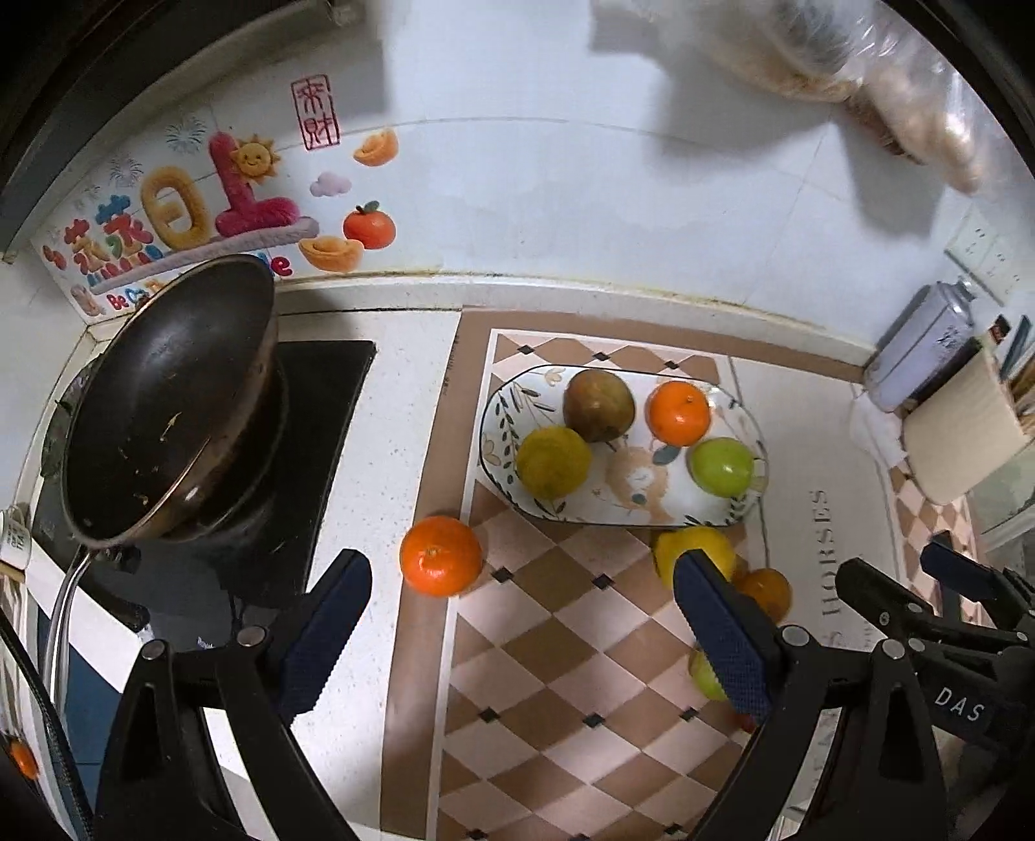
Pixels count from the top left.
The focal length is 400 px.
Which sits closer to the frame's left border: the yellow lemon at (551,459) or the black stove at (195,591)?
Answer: The black stove
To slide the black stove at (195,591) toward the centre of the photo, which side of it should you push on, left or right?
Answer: Left
